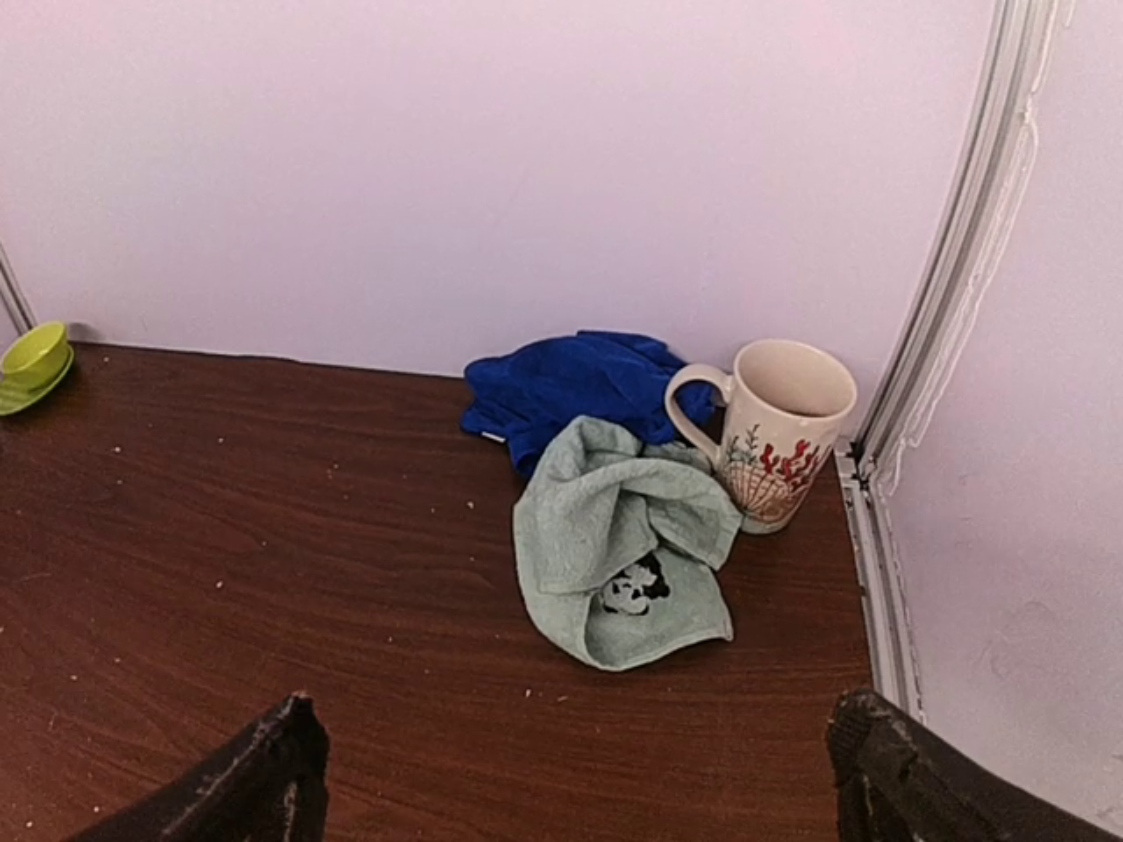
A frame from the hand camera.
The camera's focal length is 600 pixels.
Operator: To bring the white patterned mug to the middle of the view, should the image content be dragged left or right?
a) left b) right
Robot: a) left
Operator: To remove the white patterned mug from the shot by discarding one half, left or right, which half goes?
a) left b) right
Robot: b) right
